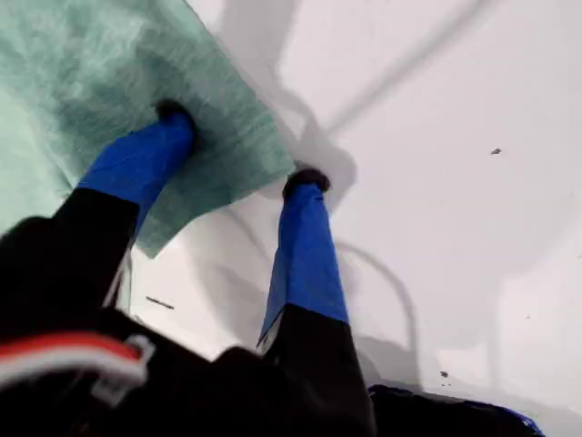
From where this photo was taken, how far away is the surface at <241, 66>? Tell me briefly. 15.2 centimetres from the camera.
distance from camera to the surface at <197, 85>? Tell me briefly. About 15.6 centimetres from the camera.
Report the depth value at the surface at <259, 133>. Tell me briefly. About 16.1 centimetres.
